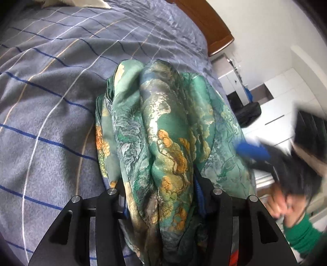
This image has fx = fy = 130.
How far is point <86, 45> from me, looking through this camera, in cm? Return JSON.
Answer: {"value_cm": 12.5}
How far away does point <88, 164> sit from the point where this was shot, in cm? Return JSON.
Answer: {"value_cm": 9.7}
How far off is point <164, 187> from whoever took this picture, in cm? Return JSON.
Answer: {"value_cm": 7.6}
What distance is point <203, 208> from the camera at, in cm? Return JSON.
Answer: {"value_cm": 6.5}
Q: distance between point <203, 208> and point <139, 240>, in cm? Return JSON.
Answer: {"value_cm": 5.2}
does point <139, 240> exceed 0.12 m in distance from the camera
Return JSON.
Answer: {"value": false}
